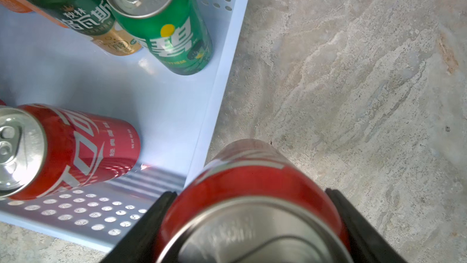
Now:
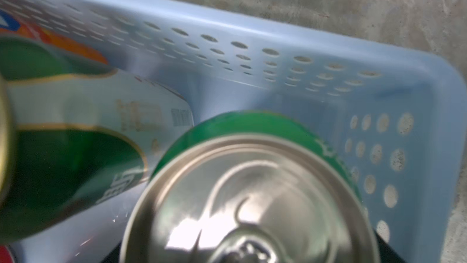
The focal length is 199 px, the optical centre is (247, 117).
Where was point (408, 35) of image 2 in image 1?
out of view
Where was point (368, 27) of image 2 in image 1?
out of view
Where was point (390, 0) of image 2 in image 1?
out of view
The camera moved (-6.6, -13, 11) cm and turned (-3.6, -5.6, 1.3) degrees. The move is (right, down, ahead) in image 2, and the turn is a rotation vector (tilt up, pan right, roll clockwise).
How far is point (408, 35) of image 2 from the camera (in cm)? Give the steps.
Same point in image 1: out of view, so can't triangulate
Depth by eye ≈ 16.2 cm
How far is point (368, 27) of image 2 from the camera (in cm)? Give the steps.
Same point in image 1: out of view, so can't triangulate
Depth by eye ≈ 16.4 cm
